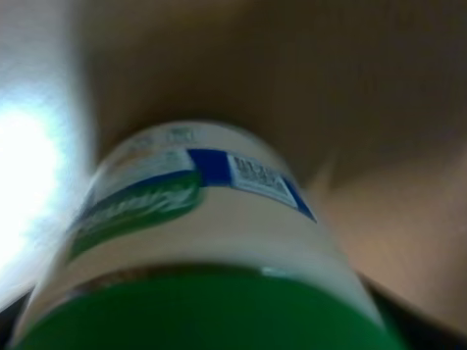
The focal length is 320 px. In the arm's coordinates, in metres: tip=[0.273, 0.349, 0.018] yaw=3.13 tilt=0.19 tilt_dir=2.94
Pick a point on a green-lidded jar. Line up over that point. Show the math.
Green-lidded jar: at (201, 268)
Going straight down, the gripper lands at: (174, 235)
Offset right in the picture ≈ -0.002 m
Offset up in the picture ≈ 0.034 m (measured parallel to the ground, though from here the point appears below the landing spot)
Picture right, in the arm's axes = (cos(yaw), sin(yaw)) = (cos(3.13), sin(3.13)) = (-1.000, 0.012)
Picture up, in the arm's axes = (-sin(yaw), cos(yaw)) = (-0.012, -1.000)
Move = offset right × picture right + offset up × picture up = -0.002 × (-1.000, 0.012) + 0.034 × (-0.012, -1.000) = (0.002, -0.034) m
New position = tip + move = (0.273, 0.349) + (0.002, -0.034) = (0.275, 0.315) m
Distance to move = √(0.002² + (-0.034)²) = 0.034 m
Lined up already (within 0.02 m)? 0.034 ≥ 0.02, so no
